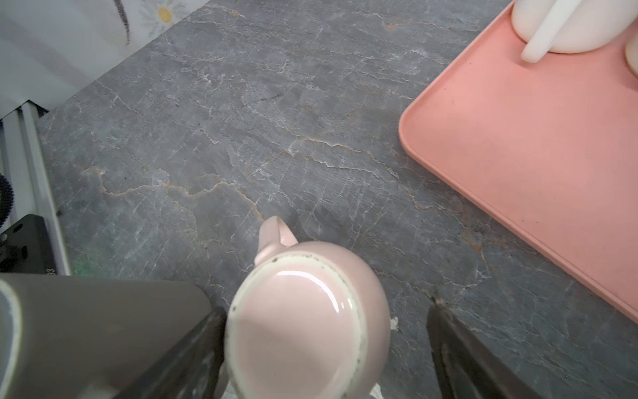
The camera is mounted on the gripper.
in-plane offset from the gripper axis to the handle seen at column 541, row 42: 18.2 cm to the right; 10.8 cm up
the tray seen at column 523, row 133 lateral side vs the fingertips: Right
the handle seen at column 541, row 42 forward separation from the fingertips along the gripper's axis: 15.7 cm
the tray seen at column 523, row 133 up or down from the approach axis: Up
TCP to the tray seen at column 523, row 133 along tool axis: 13.5 cm
